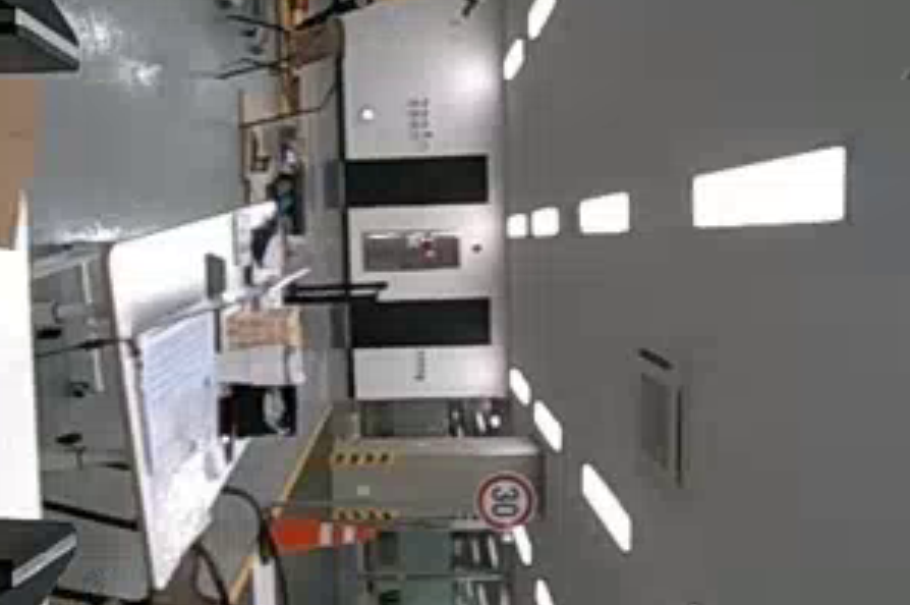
Check whether the width of the round sign is under 0.7 ft.

no

